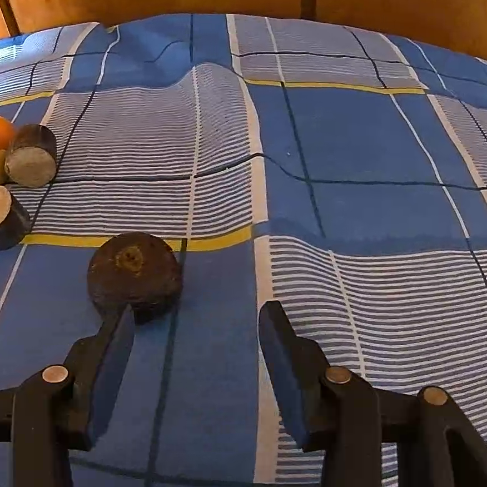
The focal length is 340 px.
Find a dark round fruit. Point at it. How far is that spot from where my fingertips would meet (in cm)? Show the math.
Where the fingertips would meet: at (197, 311), depth ≈ 12.9 cm
Dark round fruit: at (134, 277), depth ≈ 13.8 cm
Ahead = object depth - fingertip depth = 13.8 - 12.9 = 0.9 cm
Right of the fingertips ≈ -2.6 cm
Down from the fingertips ≈ -1.2 cm
Distance = sqrt(ahead^2 + right^2 + down^2) = sqrt(0.9^2 + (-2.6)^2 + (-1.2)^2) = 3.0 cm
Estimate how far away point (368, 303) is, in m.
0.14
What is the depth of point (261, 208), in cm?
16.1
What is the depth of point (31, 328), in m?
0.14
